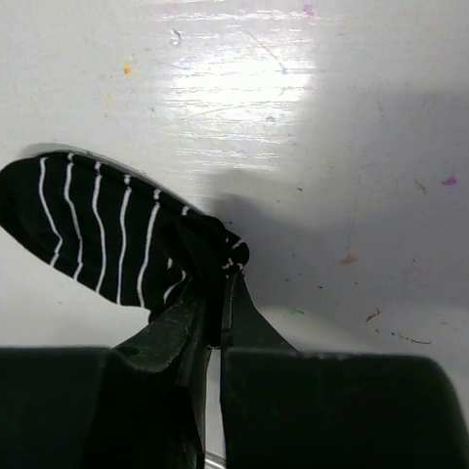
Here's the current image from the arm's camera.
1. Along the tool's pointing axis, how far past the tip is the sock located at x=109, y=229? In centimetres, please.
2.4 cm
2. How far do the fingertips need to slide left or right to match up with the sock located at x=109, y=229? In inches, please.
left: 1.9 in
